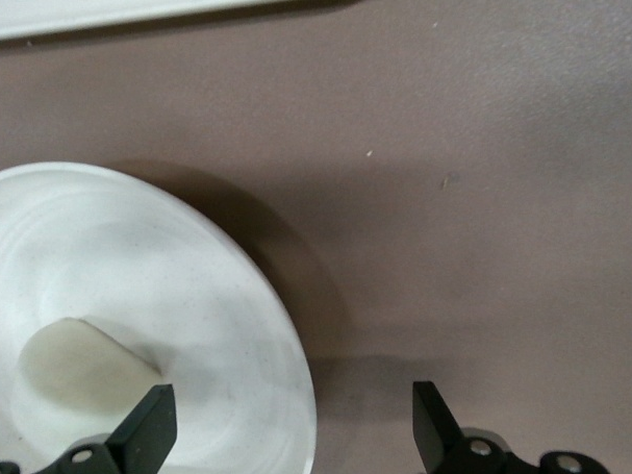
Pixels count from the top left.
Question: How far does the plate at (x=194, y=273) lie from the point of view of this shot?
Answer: ~6.8 in

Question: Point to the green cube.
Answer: no green cube in view

